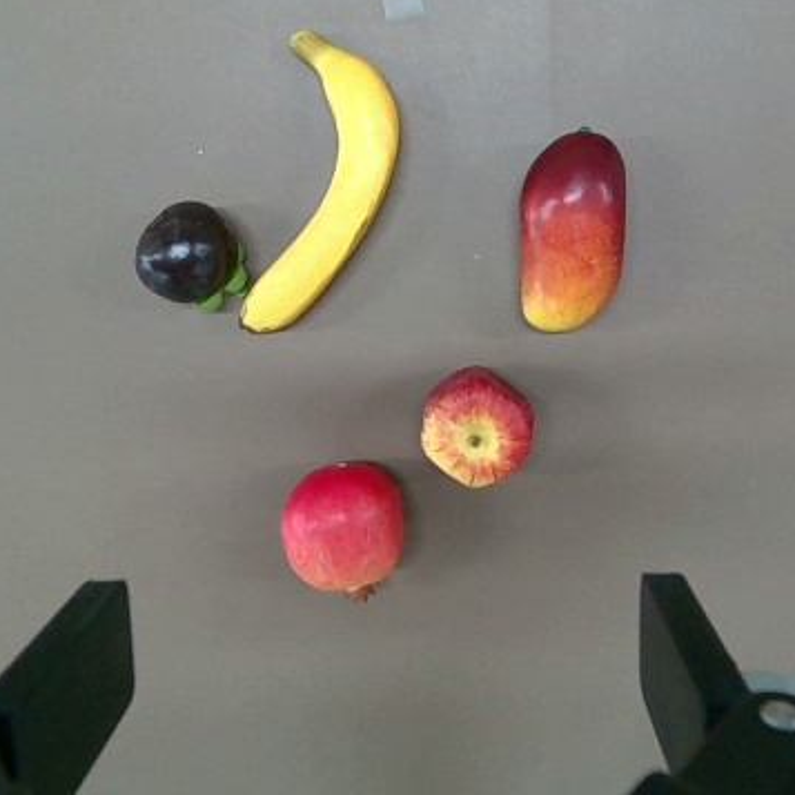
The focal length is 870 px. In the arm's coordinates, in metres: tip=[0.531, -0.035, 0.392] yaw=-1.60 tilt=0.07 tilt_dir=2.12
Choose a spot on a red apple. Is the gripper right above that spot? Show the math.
Red apple: at (475, 433)
Where the gripper would land: (464, 289)
Error right in the picture ≈ 0.007 m
Error up in the picture ≈ -0.078 m
Picture right, in the arm's axes = (cos(yaw), sin(yaw)) = (cos(-1.60), sin(-1.60)) = (-0.029, -1.000)
Picture up, in the arm's axes = (-sin(yaw), cos(yaw)) = (1.000, -0.029)
Move = error right × picture right + error up × picture up = 0.007 × (-0.029, -1.000) + (-0.078) × (1.000, -0.029) = (-0.078, -0.005) m
Target = tip + move = (0.531, -0.035) + (-0.078, -0.005) = (0.453, -0.040) m
Distance to move = √((-0.078)² + (-0.005)²) = 0.078 m
Lined up (within 0.02 m)? 0.078 ≥ 0.02, so no
